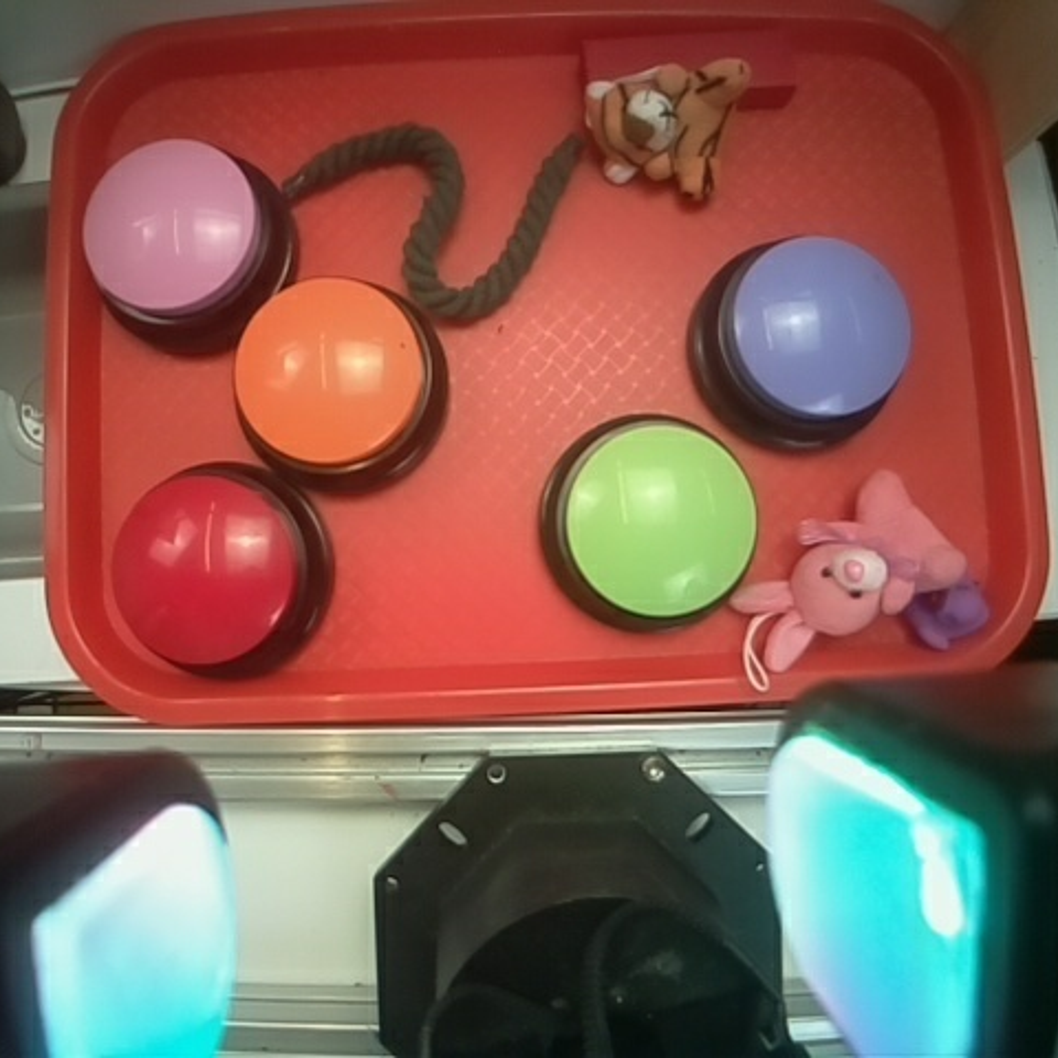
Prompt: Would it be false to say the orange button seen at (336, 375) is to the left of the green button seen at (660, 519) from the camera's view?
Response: No.

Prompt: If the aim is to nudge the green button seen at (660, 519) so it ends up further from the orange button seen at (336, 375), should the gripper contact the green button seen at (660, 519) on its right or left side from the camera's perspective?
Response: Left.

